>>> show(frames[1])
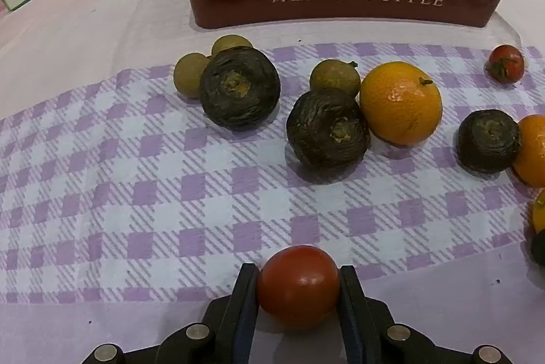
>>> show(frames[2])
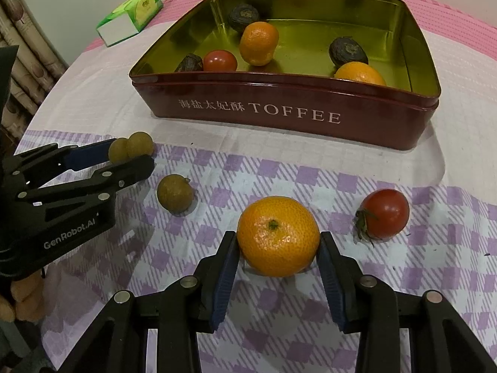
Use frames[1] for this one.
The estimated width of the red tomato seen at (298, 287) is 0.029 m.
